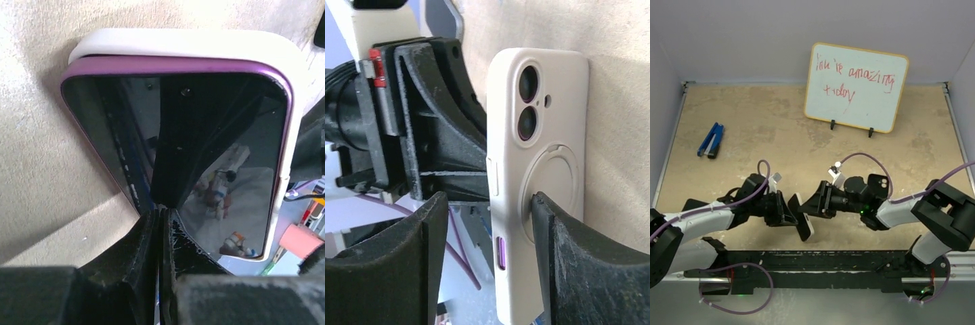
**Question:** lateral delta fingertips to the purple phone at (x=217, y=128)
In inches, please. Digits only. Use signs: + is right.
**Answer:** +0.9

